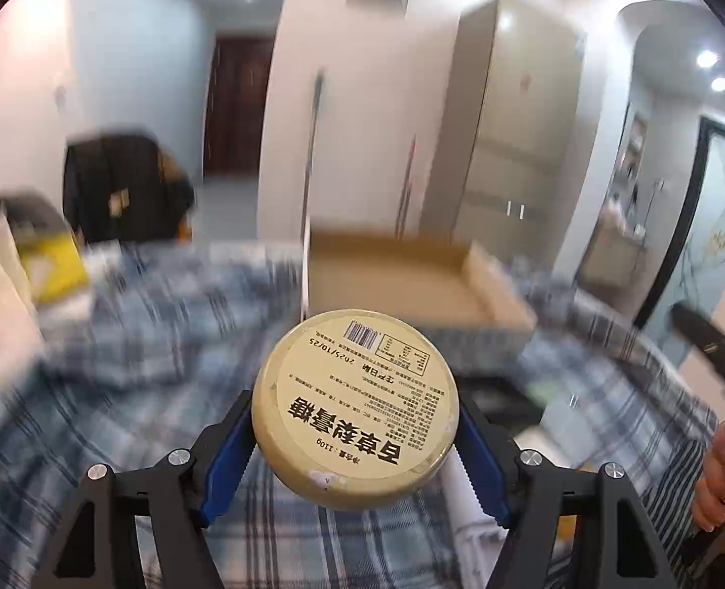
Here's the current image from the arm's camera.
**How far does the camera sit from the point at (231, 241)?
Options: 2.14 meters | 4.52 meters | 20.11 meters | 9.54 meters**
2.14 meters

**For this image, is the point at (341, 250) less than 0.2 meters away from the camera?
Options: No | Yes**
No

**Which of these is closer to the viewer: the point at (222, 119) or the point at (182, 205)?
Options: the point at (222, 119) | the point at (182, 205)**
the point at (182, 205)

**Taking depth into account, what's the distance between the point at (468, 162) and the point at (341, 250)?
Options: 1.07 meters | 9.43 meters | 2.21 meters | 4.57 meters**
1.07 meters

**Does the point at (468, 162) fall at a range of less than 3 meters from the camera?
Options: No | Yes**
Yes

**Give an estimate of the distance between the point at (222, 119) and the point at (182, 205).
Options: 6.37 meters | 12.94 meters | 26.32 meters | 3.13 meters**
3.13 meters

